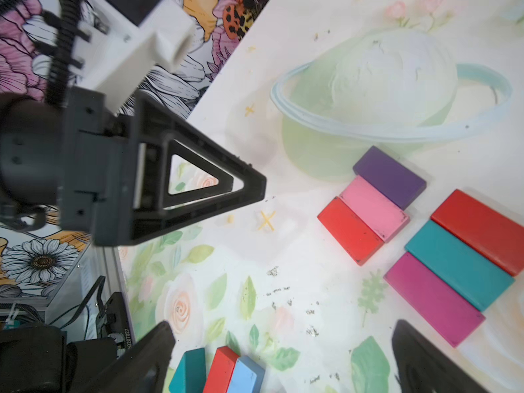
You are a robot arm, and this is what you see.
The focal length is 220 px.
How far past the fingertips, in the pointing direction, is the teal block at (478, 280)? The teal block at (478, 280): 5.5 cm.
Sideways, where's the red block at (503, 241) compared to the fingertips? Something like 15.3 cm to the right.
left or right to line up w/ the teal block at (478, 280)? Confirmed: right.
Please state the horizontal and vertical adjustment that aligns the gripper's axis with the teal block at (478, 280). The sideways and vertical offset from the gripper's axis to the teal block at (478, 280) is 13.6 cm to the right and 2.6 cm down.
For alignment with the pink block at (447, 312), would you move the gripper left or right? The pink block at (447, 312)? right.
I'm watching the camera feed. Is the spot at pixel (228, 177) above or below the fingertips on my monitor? The spot at pixel (228, 177) appears above the fingertips in the image.
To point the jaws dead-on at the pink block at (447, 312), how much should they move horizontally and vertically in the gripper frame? Move the gripper 11.8 cm to the right and 4.8 cm down.
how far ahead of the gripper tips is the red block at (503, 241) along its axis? I'd say 6.6 cm.
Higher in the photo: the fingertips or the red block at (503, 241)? The red block at (503, 241) is higher in the photo.
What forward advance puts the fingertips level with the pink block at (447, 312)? Estimated 4.8 cm.
